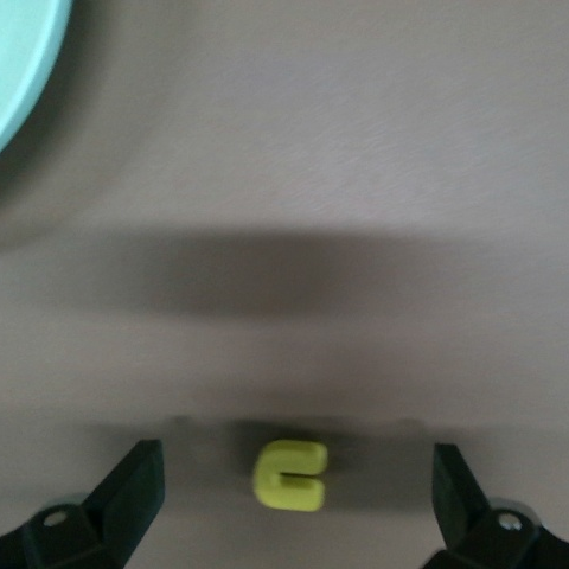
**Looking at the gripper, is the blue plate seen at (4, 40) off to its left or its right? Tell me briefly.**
I'm going with left.

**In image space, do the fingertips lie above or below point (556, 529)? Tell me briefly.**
The fingertips appear above point (556, 529) in the photo.

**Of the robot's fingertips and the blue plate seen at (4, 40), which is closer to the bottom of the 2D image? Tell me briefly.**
The robot's fingertips are nearer the bottom of the 2D image than the blue plate seen at (4, 40).

